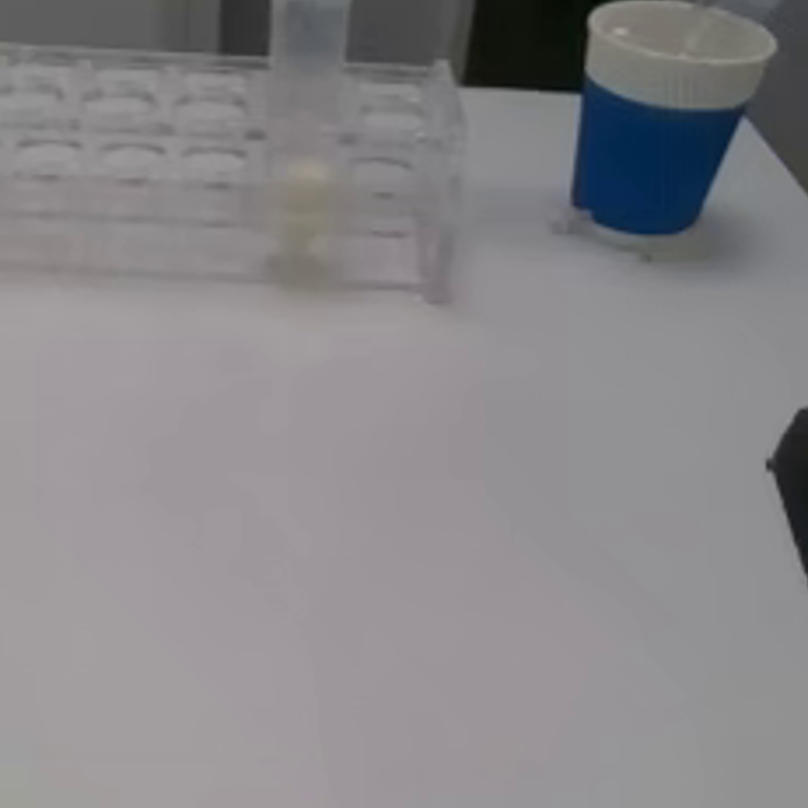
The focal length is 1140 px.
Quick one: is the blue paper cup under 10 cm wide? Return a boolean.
true
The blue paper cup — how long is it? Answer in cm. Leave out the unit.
10.2
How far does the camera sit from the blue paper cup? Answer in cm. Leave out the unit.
47.5
